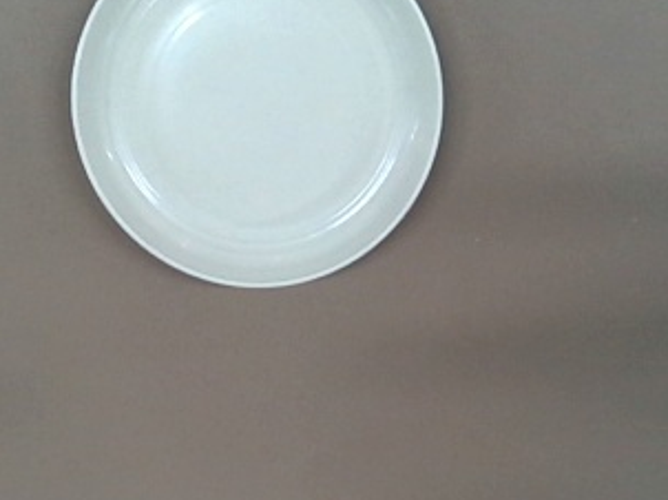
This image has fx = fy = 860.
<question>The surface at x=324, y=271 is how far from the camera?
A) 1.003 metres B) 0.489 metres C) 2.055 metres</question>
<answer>B</answer>
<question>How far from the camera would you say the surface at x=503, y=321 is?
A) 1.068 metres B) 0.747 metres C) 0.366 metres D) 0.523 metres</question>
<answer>D</answer>
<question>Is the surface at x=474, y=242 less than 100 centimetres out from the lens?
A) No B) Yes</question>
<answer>B</answer>
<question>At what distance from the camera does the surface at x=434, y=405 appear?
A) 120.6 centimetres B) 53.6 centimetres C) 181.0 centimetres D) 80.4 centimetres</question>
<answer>B</answer>
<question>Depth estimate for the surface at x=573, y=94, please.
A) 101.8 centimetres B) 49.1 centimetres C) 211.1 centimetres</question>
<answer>B</answer>
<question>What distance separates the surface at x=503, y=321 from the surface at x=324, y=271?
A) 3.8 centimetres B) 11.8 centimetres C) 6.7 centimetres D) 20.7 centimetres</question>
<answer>B</answer>
